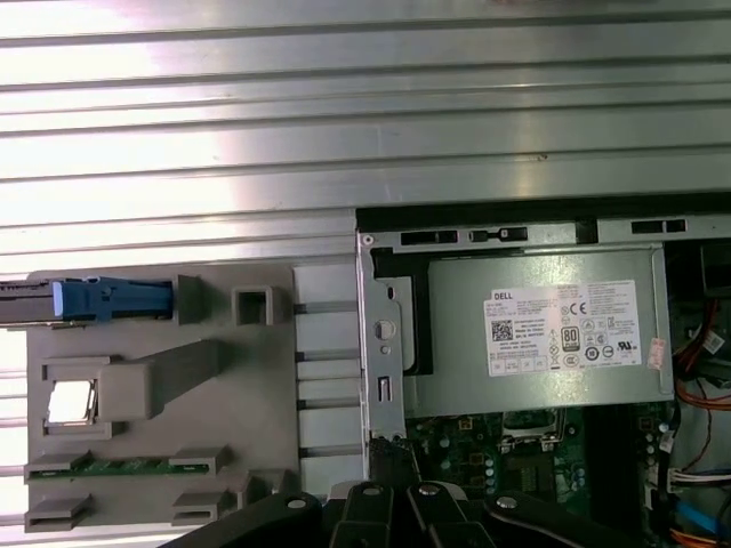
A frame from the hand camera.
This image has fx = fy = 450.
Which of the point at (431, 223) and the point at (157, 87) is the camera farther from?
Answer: the point at (157, 87)
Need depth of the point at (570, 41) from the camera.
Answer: 38.8 centimetres
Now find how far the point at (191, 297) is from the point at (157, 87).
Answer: 18.3 centimetres
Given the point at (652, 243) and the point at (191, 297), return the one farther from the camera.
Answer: the point at (191, 297)
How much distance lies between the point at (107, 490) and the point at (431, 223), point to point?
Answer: 34.3 centimetres
